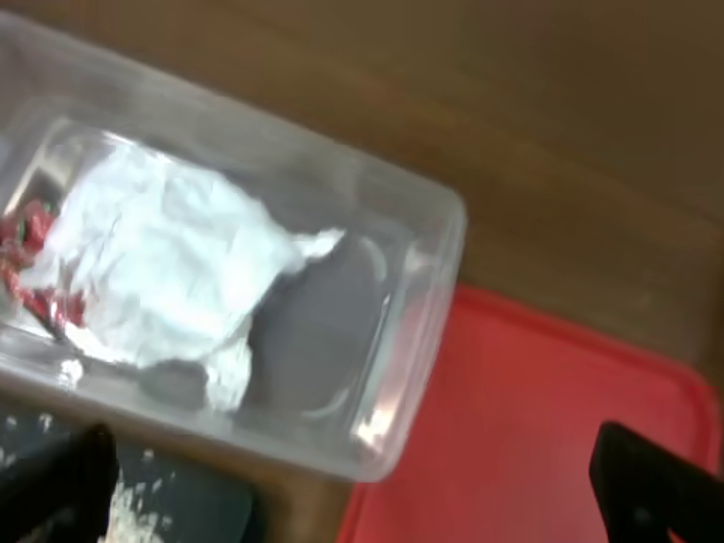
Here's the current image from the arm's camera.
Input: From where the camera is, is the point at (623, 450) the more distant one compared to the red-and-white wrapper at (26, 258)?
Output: no
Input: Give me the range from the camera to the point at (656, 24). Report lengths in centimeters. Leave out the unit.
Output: 30.5
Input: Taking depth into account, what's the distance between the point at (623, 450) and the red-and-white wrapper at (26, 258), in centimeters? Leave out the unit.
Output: 36.9
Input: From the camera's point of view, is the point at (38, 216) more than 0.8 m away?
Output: no
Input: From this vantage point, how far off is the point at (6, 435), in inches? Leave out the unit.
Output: 12.8
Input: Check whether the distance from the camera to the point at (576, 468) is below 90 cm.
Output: yes
